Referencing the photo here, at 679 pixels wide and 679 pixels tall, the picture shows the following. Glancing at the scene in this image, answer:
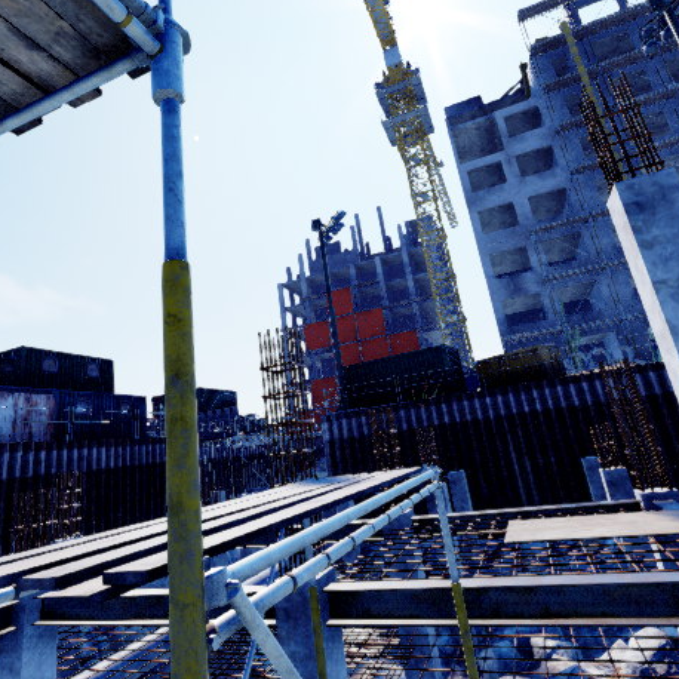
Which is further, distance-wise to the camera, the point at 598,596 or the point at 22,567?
the point at 598,596

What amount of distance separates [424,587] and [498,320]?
113 feet

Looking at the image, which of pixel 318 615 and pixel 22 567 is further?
pixel 318 615

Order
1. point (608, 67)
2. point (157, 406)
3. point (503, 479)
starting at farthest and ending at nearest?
1. point (157, 406)
2. point (608, 67)
3. point (503, 479)

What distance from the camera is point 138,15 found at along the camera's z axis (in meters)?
1.64

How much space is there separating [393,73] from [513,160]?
89.0 ft

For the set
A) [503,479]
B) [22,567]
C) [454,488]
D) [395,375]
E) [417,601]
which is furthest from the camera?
[395,375]

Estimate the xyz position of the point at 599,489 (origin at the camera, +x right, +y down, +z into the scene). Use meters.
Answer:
(9.37, 5.30, 18.32)

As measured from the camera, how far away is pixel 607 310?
35559 millimetres

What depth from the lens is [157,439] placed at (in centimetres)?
2465

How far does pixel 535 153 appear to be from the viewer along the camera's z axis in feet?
133

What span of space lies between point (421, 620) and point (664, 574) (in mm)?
2583

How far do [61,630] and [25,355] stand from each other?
1508cm

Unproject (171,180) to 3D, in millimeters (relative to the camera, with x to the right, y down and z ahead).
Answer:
(-605, -576, 1623)

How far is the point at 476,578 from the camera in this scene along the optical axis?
19.4 feet

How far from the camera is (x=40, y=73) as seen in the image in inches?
73.9

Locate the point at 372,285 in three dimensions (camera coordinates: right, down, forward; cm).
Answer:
(500, -861, 7232)

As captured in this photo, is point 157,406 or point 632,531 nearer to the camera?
point 632,531

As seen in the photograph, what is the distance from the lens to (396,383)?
25392 mm

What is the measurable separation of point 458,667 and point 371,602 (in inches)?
391

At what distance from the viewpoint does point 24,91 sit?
6.41ft

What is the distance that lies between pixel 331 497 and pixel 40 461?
19636 mm

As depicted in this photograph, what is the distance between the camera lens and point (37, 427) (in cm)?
2110
